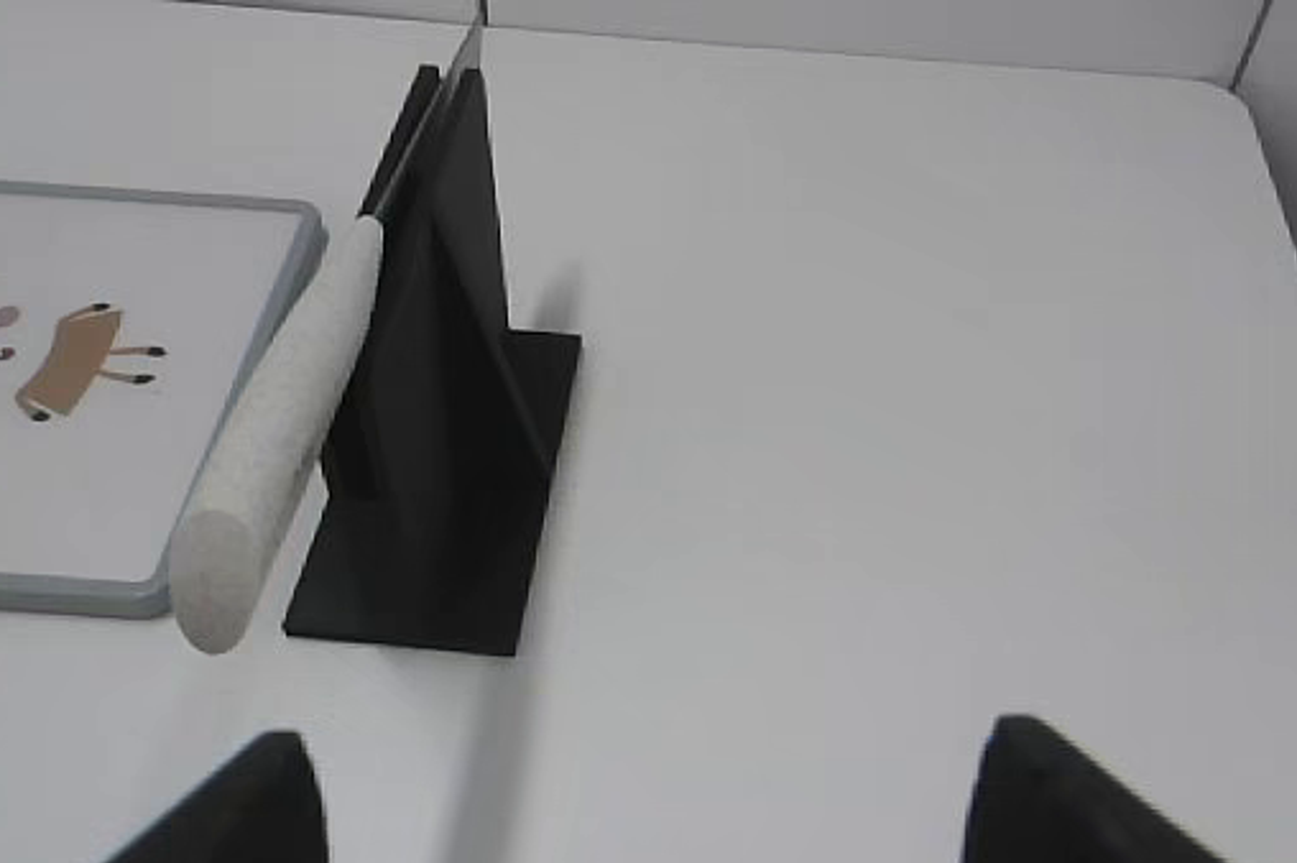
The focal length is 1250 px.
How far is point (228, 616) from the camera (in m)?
0.263
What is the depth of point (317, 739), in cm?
39.4
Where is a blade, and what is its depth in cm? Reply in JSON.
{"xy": [471, 49], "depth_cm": 41.6}
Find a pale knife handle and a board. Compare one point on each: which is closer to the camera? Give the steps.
Pale knife handle: pixel (256, 473), depth: about 26.7 cm
Board: pixel (80, 330), depth: about 49.7 cm
Comparison: 26.7 < 49.7
Closer to the camera: pale knife handle
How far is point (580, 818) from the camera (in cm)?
38.0
